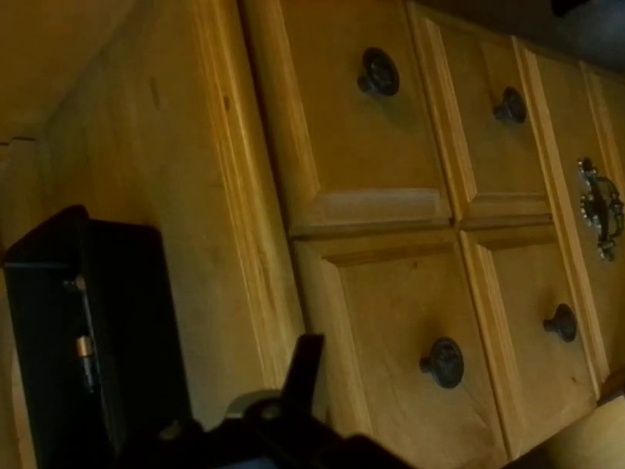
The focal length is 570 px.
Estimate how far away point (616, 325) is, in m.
0.550
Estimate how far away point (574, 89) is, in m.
0.607
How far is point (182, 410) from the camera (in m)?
0.338
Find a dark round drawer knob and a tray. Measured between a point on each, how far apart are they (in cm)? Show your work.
Dark round drawer knob: at (445, 362), depth ≈ 34.5 cm
Tray: at (142, 321), depth ≈ 32.5 cm
Gap in the image plane ≈ 17.8 cm
Depth gap = 34.5 − 32.5 = 2.0 cm
Total distance = √(gap in the image plane² + depth gap²) = √(17.8² + 2.0²) = 17.9 cm
